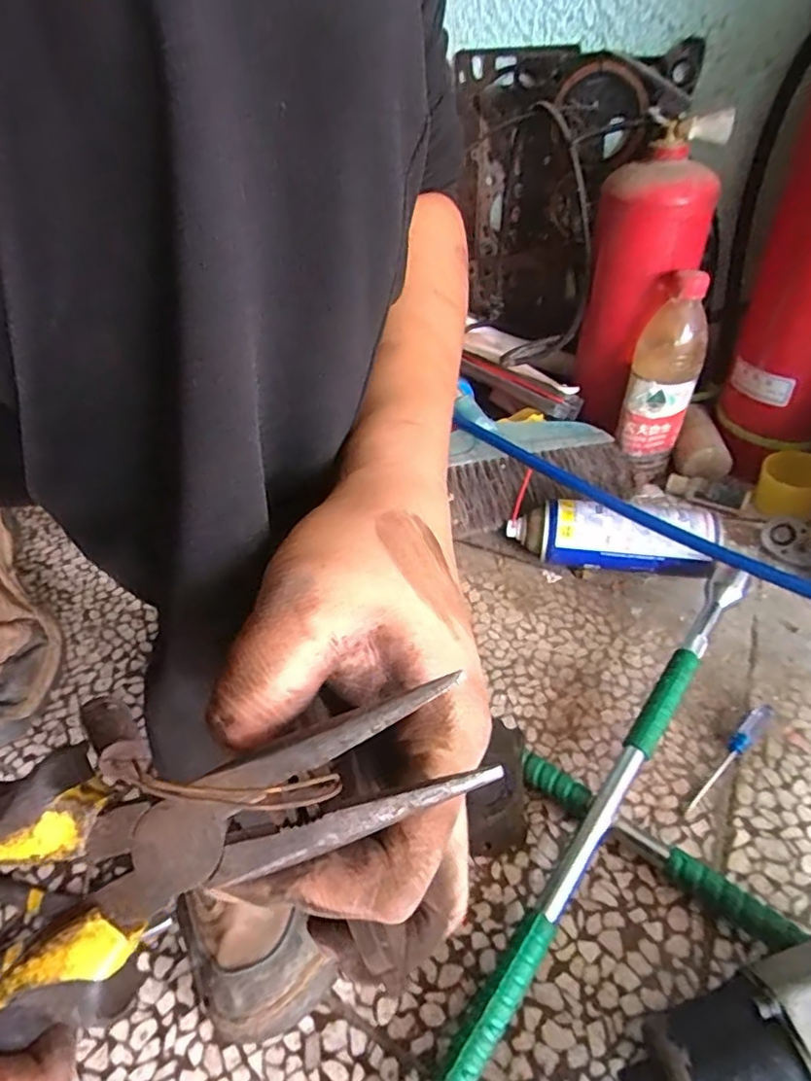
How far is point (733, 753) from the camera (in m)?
0.43
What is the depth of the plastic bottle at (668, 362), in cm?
62.8
